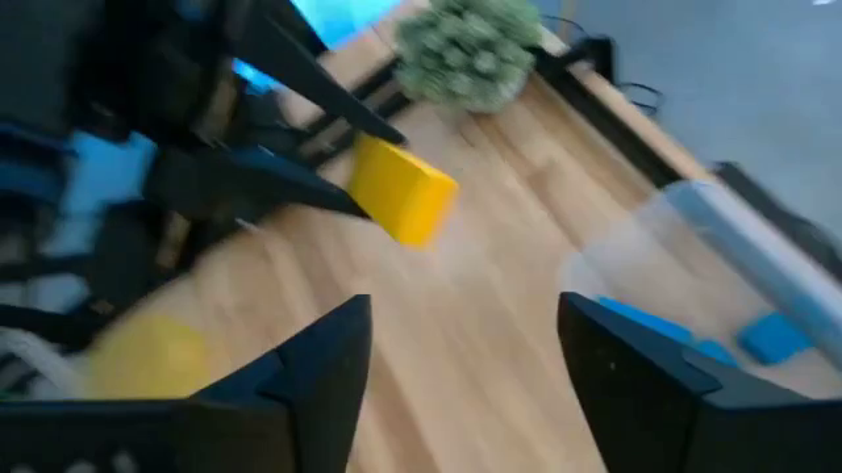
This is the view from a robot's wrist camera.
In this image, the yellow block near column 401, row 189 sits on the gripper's left.
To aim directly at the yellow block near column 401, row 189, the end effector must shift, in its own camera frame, up.
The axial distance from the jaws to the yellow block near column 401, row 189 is 6.6 centimetres.
